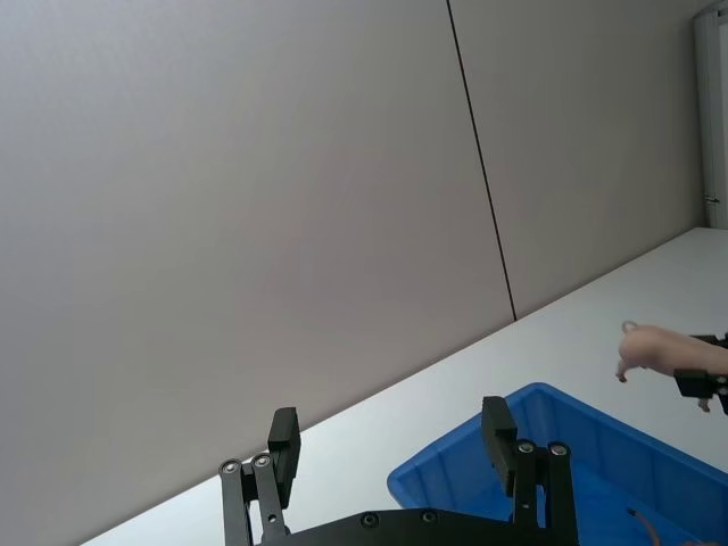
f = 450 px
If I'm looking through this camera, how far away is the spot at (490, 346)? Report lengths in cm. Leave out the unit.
63.5
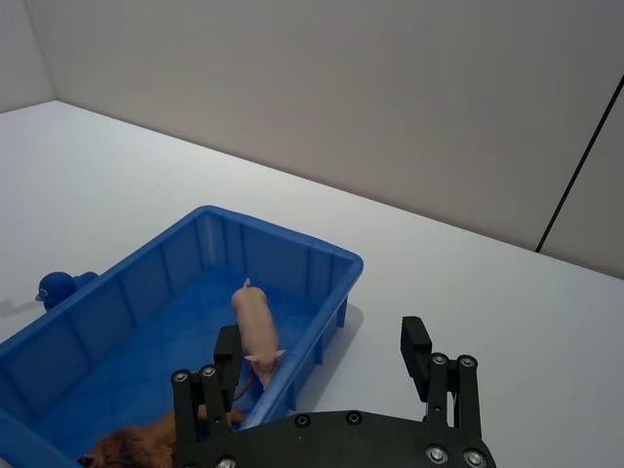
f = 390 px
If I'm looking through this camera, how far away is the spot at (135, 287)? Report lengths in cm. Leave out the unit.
32.3
